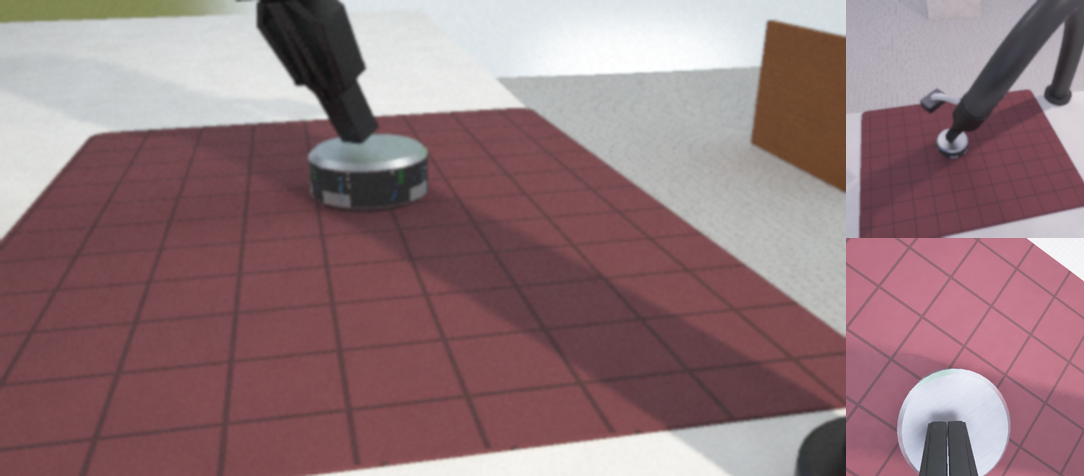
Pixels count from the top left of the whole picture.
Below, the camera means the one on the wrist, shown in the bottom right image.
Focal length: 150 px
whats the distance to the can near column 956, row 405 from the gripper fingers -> 20 mm.
